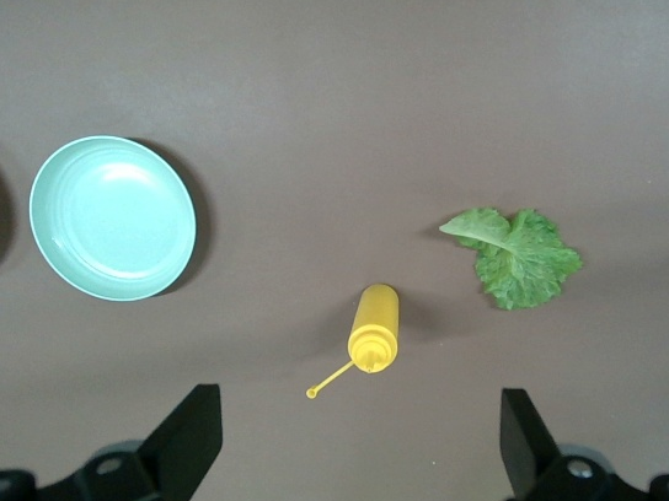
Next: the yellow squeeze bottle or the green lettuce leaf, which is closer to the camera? the yellow squeeze bottle
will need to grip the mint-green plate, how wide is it about 19.6 centimetres
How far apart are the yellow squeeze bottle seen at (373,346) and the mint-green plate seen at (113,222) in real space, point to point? about 37.0 centimetres
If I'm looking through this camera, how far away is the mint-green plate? about 57.6 centimetres
